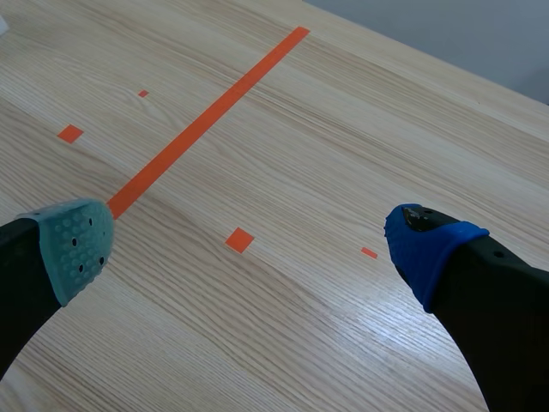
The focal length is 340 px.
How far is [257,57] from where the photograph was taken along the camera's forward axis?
17.39 inches

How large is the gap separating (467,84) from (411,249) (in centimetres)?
45.2

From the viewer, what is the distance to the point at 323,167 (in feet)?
1.189

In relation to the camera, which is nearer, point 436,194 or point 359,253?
point 359,253

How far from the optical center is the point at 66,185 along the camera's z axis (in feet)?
1.062

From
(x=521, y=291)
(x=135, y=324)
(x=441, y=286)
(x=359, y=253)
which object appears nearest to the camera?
(x=521, y=291)

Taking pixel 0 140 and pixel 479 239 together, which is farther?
pixel 0 140

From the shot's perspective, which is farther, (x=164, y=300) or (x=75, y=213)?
(x=164, y=300)

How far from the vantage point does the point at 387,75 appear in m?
0.447

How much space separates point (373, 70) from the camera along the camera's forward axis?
44.9 centimetres

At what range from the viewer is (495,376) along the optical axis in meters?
0.072

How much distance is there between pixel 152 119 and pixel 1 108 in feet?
0.533

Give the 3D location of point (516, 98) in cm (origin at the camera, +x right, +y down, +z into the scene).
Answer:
(32.0, -14.3, 44.8)

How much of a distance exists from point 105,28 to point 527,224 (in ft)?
1.852

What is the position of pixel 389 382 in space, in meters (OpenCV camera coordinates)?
(0.087, 0.142, 0.265)

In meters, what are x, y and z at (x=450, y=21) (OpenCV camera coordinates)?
(0.296, -0.317, 0.575)

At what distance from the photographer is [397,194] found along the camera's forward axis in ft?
1.163

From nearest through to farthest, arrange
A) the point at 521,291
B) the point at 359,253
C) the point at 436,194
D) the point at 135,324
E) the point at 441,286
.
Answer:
the point at 521,291 → the point at 441,286 → the point at 135,324 → the point at 359,253 → the point at 436,194

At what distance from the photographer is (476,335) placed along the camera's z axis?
77mm

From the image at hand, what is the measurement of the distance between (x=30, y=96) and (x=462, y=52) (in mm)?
682

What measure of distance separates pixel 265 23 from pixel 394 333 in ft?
1.426

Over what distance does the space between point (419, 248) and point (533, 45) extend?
2.258ft

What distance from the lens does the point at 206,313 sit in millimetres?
278
